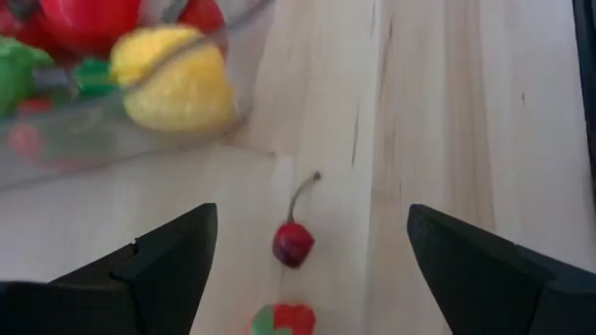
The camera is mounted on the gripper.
### Should I tell a person facing the camera to turn to their left from the strawberry near (284, 319) to find the tupperware near (116, 154)?
no

### Of the two sideways gaps around the tupperware near (116, 154), is the gap to the left border the larger one?
no

### Which of the cherry near (294, 242) or the tupperware near (116, 154) would a wiper moving upward from the image's bottom border reach sooner?
the cherry

